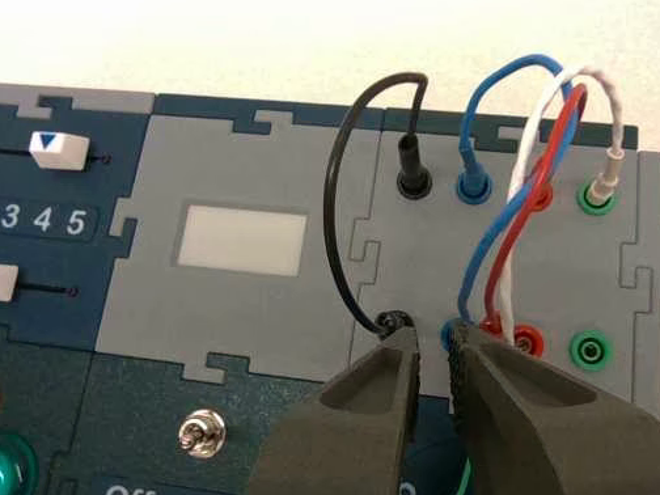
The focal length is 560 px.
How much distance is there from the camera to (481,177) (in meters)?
0.190

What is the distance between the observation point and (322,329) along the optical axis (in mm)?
205

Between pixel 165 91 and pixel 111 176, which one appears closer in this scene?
pixel 111 176

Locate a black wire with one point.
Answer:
(330,183)

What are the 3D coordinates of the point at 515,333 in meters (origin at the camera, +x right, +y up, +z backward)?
(0.064, -0.030, -0.185)

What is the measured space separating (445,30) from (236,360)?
223 millimetres

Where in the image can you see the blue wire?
(483, 91)

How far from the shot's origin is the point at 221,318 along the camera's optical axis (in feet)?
0.704

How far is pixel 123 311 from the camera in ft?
0.734

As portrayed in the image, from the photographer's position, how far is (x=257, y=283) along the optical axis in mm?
215

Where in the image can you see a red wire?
[554,143]

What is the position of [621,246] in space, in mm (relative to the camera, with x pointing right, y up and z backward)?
(104, 0, -187)

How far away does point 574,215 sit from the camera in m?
0.194

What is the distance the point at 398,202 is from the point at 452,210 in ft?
0.067

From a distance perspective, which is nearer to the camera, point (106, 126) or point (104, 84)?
point (106, 126)

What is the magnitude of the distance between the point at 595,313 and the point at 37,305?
0.210 metres

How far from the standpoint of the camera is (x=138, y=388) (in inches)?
8.47

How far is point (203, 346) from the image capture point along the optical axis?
0.700 feet

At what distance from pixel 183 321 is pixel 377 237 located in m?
0.079

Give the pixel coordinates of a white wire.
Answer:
[617,113]

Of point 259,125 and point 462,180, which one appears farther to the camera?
point 259,125

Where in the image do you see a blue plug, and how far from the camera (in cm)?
(473, 182), 19.3 cm
